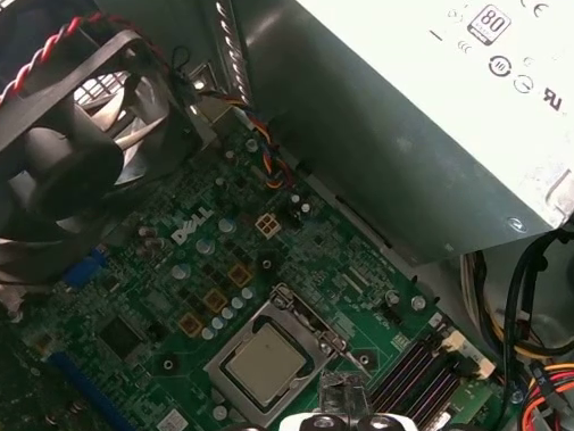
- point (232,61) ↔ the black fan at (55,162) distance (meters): 0.11
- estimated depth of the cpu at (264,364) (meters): 0.24
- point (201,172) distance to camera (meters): 0.27
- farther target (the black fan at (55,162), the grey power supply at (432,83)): black fan
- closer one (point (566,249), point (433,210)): point (433,210)
